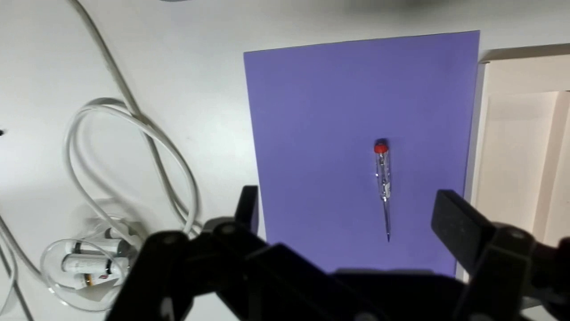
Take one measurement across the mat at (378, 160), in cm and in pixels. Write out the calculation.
Physical span ~ 25.6 cm
Opposite edges: (257, 170), (467, 153)
Span in the image = sqrt((467 - 257)**2 + (170 - 153)**2) = 211 px
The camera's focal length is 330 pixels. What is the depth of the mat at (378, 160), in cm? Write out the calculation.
Distance = focal length * physical span / span in the image = 330 * 25.6 / 211 = 40.0 cm
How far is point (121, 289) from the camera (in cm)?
8.6
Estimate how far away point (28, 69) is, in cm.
41.1
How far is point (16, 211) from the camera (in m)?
0.49
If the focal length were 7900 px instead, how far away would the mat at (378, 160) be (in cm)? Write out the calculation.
Distance = focal length * physical span / span in the image = 7900 * 25.6 / 211 = 958.5 cm
